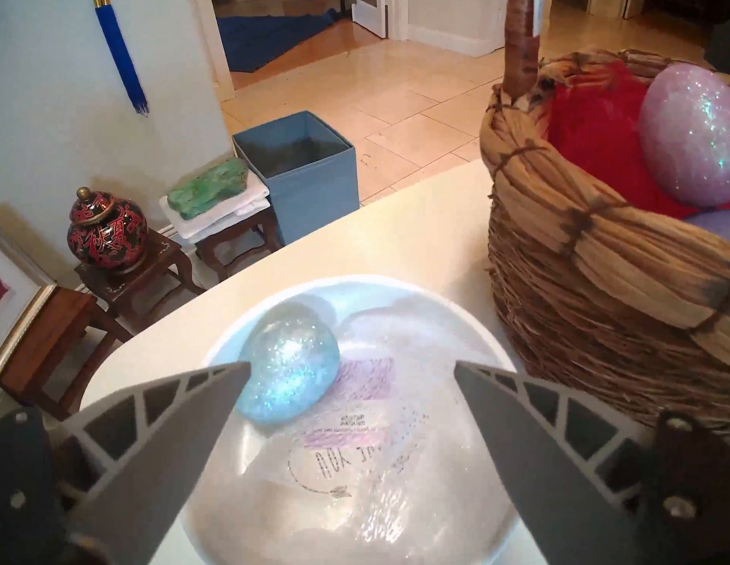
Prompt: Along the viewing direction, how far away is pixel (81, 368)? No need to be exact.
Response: 37 in.

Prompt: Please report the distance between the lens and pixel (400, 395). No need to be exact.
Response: 7 in.

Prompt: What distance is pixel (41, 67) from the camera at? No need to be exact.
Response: 29 in.

